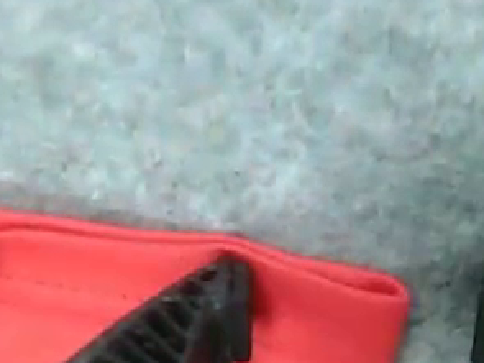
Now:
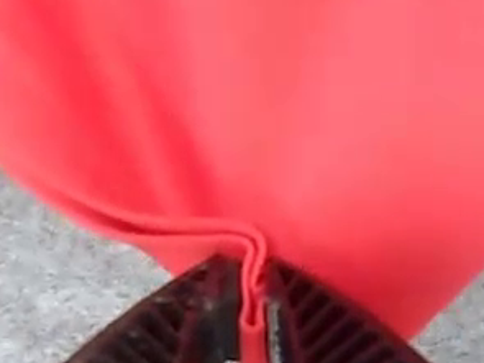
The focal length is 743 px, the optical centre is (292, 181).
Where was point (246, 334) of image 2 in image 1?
moved
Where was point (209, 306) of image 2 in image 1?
on the gripper
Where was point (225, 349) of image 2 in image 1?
on the gripper
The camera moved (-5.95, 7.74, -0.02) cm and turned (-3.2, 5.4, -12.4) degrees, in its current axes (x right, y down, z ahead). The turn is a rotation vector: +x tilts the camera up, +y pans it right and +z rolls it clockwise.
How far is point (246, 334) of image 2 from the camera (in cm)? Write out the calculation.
Same point in image 1: it moved, so can't triangulate
Depth by eye ≈ 12.5 cm
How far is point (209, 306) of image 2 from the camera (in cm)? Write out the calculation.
Same point in image 1: it moves with the camera, so can't triangulate
Depth by eye ≈ 11.8 cm
